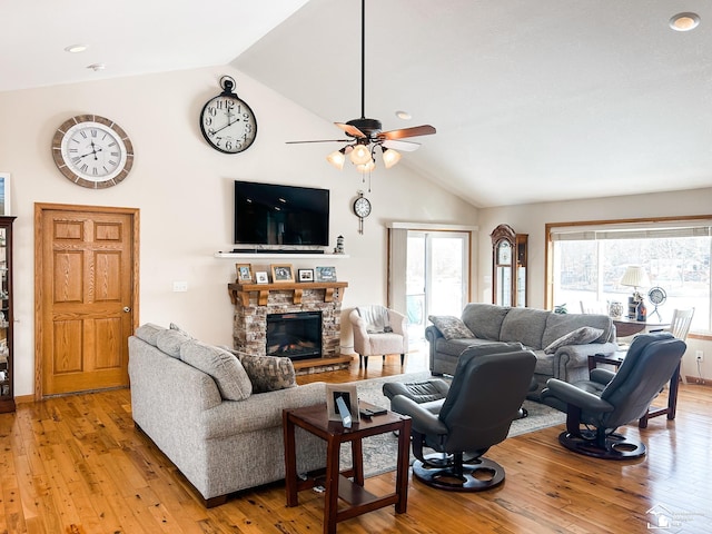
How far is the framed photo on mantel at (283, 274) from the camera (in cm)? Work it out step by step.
Endpoints: (270, 273), (293, 273)
Physical size ≈ 27.9 cm
Size in pixels = 293 − 270 = 23 px
Focal length ≈ 560 px
Depth = focal length × physical size ÷ size in pixels = 560 × 27.9 ÷ 23 = 679.3 cm
